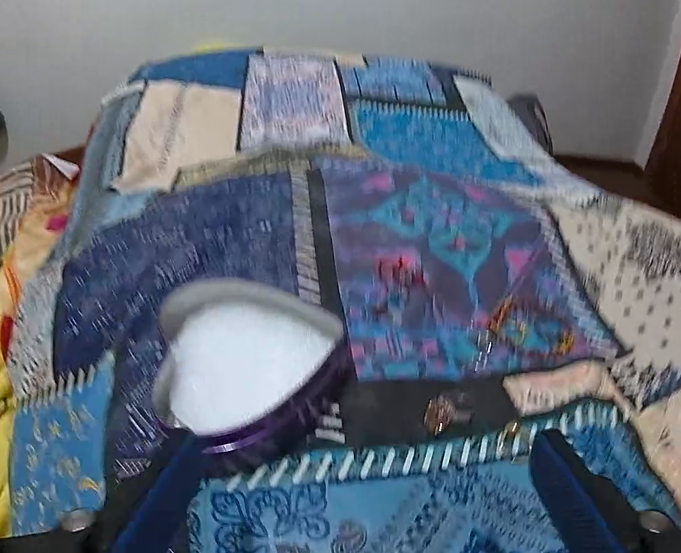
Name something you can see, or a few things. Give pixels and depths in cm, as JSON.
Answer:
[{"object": "heart-shaped box", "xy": [250, 366], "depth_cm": 19.4}]

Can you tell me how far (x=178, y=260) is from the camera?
0.27m

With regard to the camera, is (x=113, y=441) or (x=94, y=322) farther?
(x=94, y=322)

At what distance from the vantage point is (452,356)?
0.24m

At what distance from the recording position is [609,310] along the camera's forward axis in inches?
10.86

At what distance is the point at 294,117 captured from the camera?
627 mm

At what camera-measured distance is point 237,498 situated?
0.16 meters

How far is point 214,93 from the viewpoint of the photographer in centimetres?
63.2

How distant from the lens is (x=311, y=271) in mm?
276

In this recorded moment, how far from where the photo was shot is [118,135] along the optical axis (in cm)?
51.5

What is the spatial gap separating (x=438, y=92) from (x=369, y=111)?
0.549 feet

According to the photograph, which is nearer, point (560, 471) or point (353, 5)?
point (560, 471)

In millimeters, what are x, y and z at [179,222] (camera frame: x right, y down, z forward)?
(-123, -43, 303)

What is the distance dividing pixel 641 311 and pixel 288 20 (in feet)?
4.57

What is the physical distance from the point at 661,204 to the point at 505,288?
2081 mm

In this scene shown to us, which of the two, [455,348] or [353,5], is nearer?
[455,348]

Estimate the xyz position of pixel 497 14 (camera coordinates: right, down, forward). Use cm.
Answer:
(57.4, -102.4, 129.4)

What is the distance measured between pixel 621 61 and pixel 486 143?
1.55 meters
